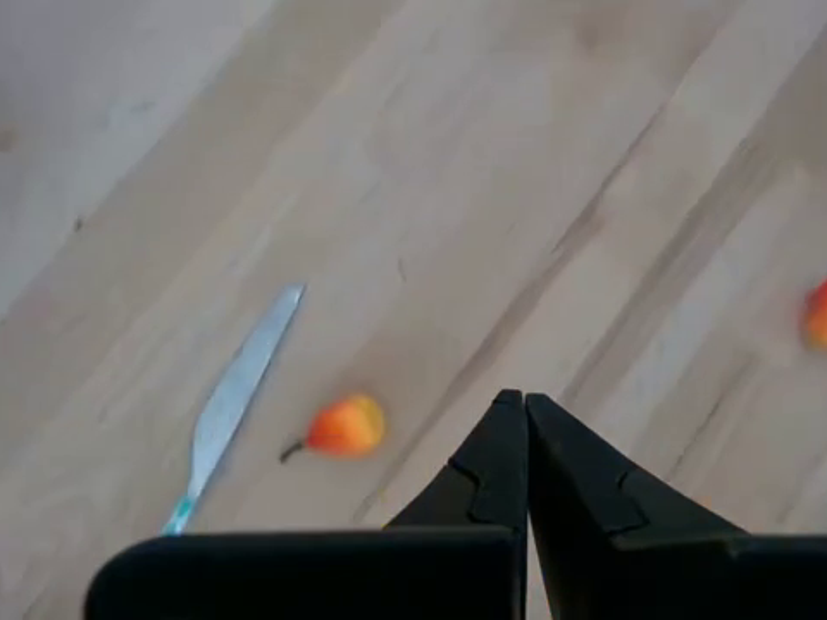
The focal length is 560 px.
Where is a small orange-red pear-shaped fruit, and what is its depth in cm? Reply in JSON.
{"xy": [350, 422], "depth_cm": 25.0}
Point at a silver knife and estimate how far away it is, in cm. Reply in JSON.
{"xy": [228, 403], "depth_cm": 26.4}
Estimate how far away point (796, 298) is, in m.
0.303
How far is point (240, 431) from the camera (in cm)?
26.4
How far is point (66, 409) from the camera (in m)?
0.255
